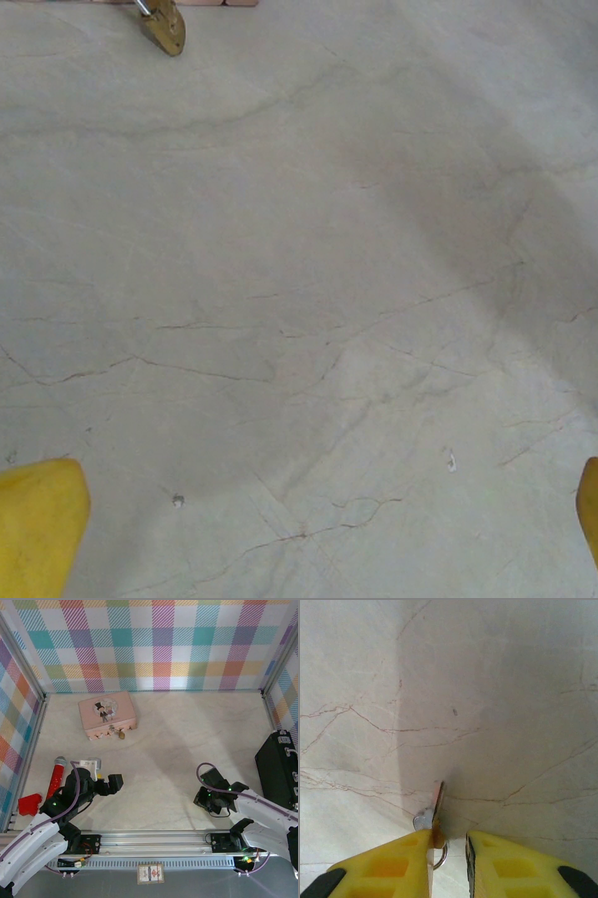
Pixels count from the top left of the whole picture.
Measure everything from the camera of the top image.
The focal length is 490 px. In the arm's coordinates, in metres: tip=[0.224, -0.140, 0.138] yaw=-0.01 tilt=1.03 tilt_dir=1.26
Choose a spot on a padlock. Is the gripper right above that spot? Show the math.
Padlock: at (166, 25)
Going straight down, the gripper lands at: (191, 529)
Gap right in the image ≈ -0.052 m
Gap up in the image ≈ 0.243 m
Image right, in the arm's axes = (cos(yaw), sin(yaw)) = (cos(-0.01), sin(-0.01)) = (1.000, -0.010)
Image up, in the arm's axes = (-sin(yaw), cos(yaw)) = (0.010, 1.000)
Move = gap right * image right + gap up * image up = -0.052 * (1.000, -0.010) + 0.243 * (0.010, 1.000) = (-0.050, 0.244) m
Target = tip + move = (0.224, -0.140) + (-0.050, 0.244) = (0.174, 0.104) m
Length of the move = sqrt((-0.050)^2 + 0.244^2) = 0.249 m
Lined up (within 0.02 m)? 0.249 >= 0.02, so no
